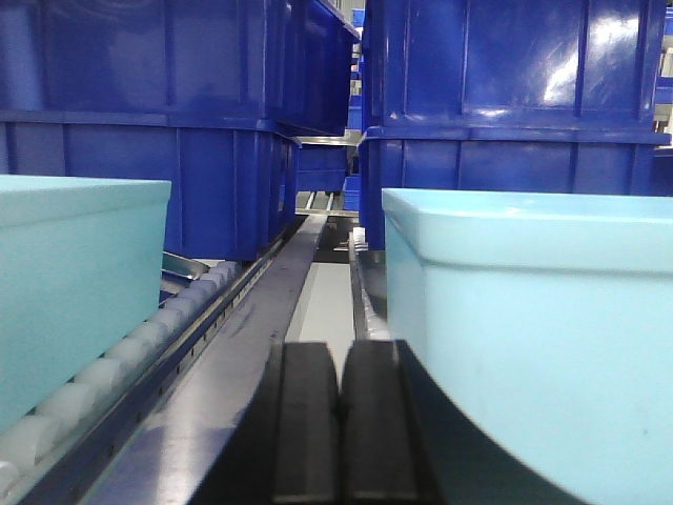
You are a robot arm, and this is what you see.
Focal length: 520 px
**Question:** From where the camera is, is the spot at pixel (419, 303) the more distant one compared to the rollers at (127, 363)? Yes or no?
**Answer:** no

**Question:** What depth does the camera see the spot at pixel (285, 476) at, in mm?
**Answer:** around 70 mm

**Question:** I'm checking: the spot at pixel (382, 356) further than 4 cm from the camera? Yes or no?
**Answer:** yes

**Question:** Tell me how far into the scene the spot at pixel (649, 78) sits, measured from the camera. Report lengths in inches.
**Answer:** around 23.3 in

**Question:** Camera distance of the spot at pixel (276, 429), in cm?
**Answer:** around 8.2 cm

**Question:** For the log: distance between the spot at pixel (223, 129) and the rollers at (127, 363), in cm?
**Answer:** around 32.0 cm

